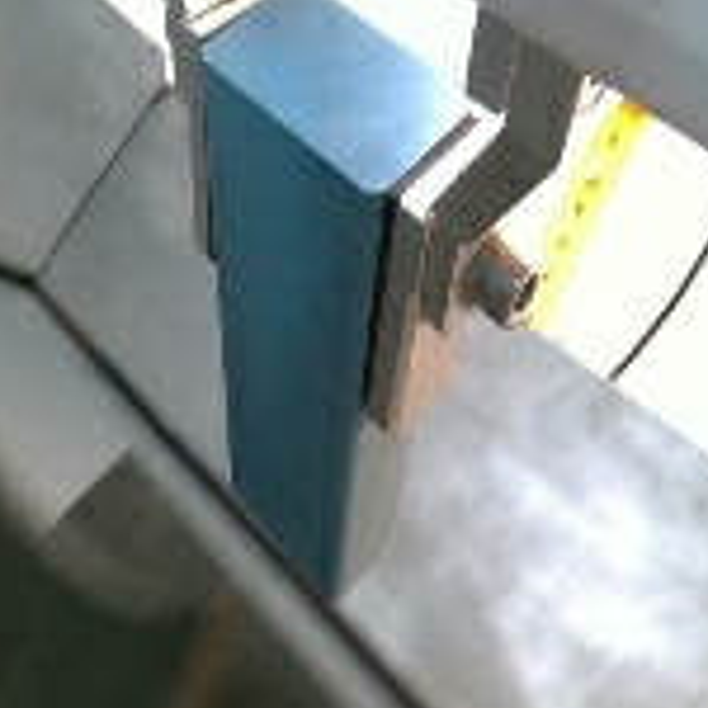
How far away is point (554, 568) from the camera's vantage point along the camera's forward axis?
364 millimetres

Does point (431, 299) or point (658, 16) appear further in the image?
point (431, 299)

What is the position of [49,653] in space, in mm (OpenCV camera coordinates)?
(-54, 40, 123)

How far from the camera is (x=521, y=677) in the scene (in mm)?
330

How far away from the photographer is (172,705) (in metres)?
0.110

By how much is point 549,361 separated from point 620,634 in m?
0.140

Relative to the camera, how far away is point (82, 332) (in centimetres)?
46.2

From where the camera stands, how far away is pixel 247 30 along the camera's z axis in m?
0.127

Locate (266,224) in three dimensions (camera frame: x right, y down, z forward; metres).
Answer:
(-0.015, -0.017, 0.130)

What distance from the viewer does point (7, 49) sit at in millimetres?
502

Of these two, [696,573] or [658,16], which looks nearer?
[658,16]

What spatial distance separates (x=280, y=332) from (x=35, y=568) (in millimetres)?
56

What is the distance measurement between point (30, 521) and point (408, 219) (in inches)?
3.21

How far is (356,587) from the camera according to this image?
0.354 meters

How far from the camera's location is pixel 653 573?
364 mm

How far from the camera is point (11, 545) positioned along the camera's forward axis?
13.1 centimetres

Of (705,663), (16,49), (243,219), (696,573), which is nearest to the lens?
(243,219)

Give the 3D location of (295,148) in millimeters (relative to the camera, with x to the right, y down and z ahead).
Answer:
(-9, -24, 117)

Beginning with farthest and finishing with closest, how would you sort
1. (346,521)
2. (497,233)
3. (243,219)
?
(346,521) > (243,219) > (497,233)

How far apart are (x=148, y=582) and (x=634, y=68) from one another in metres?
0.193

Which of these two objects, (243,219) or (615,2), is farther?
(243,219)

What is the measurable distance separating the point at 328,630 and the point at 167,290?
220 mm

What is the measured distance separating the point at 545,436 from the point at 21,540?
0.328 m
